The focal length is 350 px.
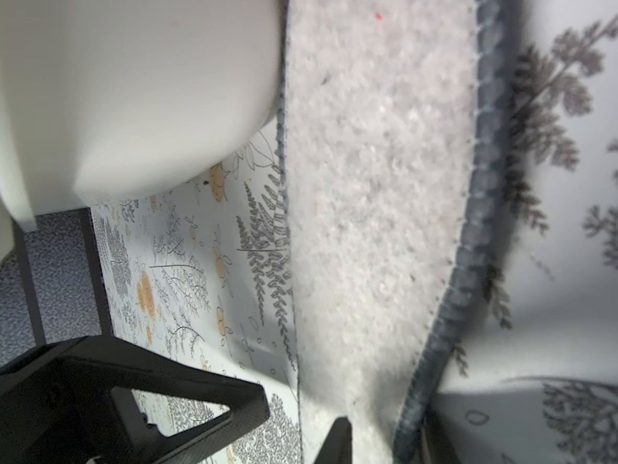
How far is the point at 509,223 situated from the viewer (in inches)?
2.52

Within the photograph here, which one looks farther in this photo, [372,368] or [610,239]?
[372,368]

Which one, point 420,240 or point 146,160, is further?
point 146,160

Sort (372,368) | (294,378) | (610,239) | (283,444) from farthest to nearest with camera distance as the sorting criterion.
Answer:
(283,444), (294,378), (372,368), (610,239)

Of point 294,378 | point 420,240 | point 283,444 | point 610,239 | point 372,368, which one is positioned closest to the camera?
point 610,239

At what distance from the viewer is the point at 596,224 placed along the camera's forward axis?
51mm

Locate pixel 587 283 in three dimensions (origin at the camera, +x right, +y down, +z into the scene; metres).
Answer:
(0.049, 0.008, 0.054)

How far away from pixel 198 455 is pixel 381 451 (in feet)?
0.299

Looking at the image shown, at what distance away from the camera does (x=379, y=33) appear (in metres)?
0.075

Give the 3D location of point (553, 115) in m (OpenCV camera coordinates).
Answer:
(0.043, -0.019, 0.055)

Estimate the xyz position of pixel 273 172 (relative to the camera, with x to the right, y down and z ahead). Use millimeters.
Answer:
(-12, -21, 142)

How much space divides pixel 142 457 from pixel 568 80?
188mm

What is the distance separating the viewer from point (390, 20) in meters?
0.072

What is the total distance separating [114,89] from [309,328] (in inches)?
3.29

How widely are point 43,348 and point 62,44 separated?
0.119 meters

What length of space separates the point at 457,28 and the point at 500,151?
0.075 feet

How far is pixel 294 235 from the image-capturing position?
123 mm

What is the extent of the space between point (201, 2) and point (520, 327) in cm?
10.2

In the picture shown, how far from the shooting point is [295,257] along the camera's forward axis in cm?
12.5

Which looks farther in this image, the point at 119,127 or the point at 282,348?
the point at 282,348

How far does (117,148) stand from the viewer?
0.105 metres

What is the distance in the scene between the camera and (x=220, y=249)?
0.660 ft

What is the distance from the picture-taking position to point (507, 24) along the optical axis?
0.189ft
